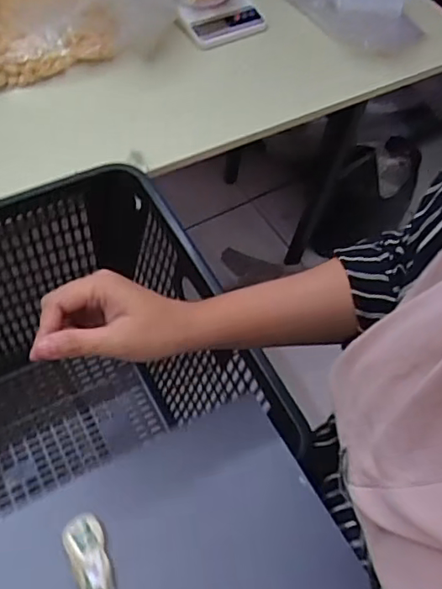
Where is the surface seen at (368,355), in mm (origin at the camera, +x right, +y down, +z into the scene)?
(82, 34, 321)

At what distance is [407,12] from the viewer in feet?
3.106

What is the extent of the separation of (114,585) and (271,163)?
1.498 m

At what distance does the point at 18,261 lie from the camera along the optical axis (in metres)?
0.728

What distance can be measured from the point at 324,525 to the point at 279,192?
1484 millimetres

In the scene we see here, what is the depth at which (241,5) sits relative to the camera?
91.3 cm

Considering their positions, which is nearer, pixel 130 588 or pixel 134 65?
pixel 130 588

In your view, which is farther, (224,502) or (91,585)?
(224,502)

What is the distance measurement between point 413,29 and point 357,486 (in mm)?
862

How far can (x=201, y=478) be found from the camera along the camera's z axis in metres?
0.419

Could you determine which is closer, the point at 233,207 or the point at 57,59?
the point at 57,59

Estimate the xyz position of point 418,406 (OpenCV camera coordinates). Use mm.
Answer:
(90, 51, 265)

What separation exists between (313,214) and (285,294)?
1108 mm

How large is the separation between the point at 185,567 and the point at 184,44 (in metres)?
0.763

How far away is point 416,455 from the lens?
0.269 meters

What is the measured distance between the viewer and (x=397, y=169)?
153.5 centimetres

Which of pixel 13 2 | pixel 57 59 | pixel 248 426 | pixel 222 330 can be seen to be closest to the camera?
pixel 222 330

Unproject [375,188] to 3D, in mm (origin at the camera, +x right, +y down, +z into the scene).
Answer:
(391, -270, 1444)

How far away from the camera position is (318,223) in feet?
4.844

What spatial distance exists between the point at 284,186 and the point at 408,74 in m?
0.919

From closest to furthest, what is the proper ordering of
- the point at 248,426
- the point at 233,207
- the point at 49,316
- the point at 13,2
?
the point at 49,316, the point at 248,426, the point at 13,2, the point at 233,207

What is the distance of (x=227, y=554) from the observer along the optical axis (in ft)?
1.306

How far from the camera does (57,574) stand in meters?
0.376
